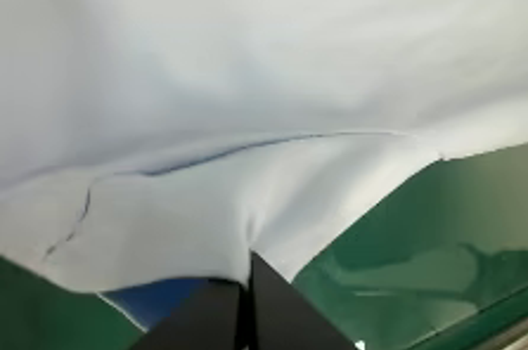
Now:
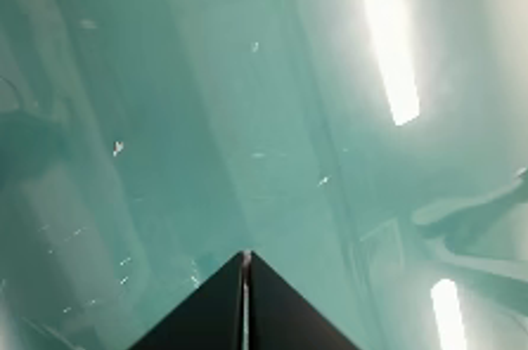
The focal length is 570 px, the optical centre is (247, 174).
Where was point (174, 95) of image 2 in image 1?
out of view
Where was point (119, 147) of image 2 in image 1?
out of view
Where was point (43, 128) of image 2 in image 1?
out of view
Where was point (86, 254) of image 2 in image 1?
out of view
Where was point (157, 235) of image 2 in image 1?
out of view
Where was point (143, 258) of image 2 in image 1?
out of view
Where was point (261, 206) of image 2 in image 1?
out of view
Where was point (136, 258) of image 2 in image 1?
out of view
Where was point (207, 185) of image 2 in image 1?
out of view
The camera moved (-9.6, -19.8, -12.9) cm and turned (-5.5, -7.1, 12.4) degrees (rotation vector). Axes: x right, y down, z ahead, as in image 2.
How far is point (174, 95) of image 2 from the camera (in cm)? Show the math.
In image 1: out of view, so can't triangulate
Estimated depth ≈ 31.0 cm
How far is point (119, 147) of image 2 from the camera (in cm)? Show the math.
In image 1: out of view, so can't triangulate
Estimated depth ≈ 30.2 cm
